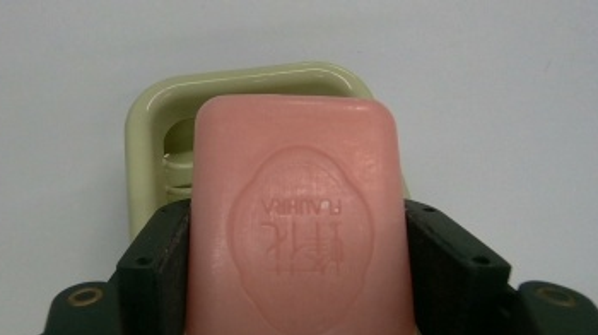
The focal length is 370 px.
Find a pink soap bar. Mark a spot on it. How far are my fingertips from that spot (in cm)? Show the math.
Where the fingertips would meet: at (288, 226), depth ≈ 11.2 cm
Pink soap bar: at (301, 334), depth ≈ 7.6 cm
Ahead = object depth - fingertip depth = 7.6 - 11.2 = -3.6 cm
Right of the fingertips ≈ -0.1 cm
Down from the fingertips ≈ 2.0 cm
Total distance = √(ahead² + right² + down²) = √((-3.6)² + (-0.1)² + 2.0²) = 4.1 cm
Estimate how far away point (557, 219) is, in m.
0.148
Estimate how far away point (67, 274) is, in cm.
13.1
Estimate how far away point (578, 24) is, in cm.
18.7
